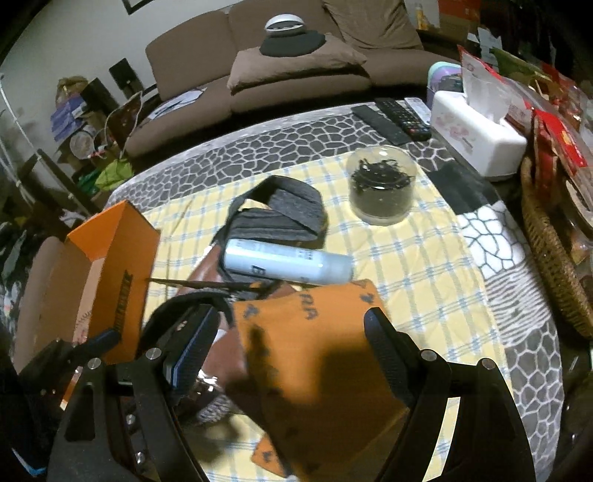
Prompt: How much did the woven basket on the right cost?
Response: The photo can't show what the basket cost, so I can't tell.

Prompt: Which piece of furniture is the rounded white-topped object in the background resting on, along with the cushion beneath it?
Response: It is resting on the brown sofa.

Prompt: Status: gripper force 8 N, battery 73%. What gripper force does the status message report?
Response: 8 N

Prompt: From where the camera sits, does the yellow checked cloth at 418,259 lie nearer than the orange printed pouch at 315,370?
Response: nope

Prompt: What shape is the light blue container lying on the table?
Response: It is a cylinder.

